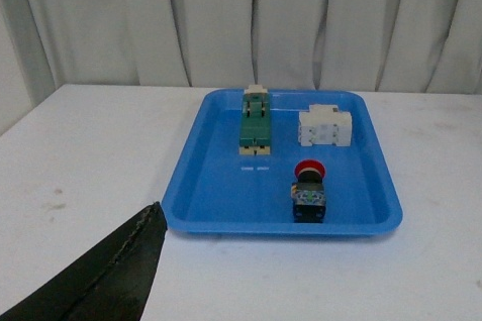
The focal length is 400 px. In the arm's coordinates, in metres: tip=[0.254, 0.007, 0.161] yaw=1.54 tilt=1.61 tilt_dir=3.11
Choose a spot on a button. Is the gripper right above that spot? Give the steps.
Button: at (308, 192)
Going straight down, the gripper lands: below the image
Gap right in the image ≈ 0.022 m
Gap up in the image ≈ 0.282 m
Image right, in the arm's axes = (cos(yaw), sin(yaw)) = (cos(1.54), sin(1.54)) = (0.031, 1.000)
Image up, in the arm's axes = (-sin(yaw), cos(yaw)) = (-1.000, 0.031)
Move = gap right × image right + gap up × image up = 0.022 × (0.031, 1.000) + 0.282 × (-1.000, 0.031) = (-0.281, 0.031) m
New position = tip + move = (0.254, 0.007) + (-0.281, 0.031) = (-0.027, 0.038) m
Length of the move = √((-0.281)² + 0.031²) = 0.283 m
Lined up (within 0.02 m)? 0.283 ≥ 0.02, so no
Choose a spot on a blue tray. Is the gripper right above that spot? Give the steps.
Blue tray: at (206, 199)
Going straight down, the gripper lands: below the image
Gap right in the image ≈ -0.097 m
Gap up in the image ≈ 0.307 m
Image right, in the arm's axes = (cos(yaw), sin(yaw)) = (cos(1.54), sin(1.54)) = (0.031, 1.000)
Image up, in the arm's axes = (-sin(yaw), cos(yaw)) = (-1.000, 0.031)
Move = gap right × image right + gap up × image up = -0.097 × (0.031, 1.000) + 0.307 × (-1.000, 0.031) = (-0.310, -0.087) m
New position = tip + move = (0.254, 0.007) + (-0.310, -0.087) = (-0.056, -0.080) m
Length of the move = √((-0.310)² + (-0.087)²) = 0.322 m
Lined up (within 0.02 m)? 0.322 ≥ 0.02, so no
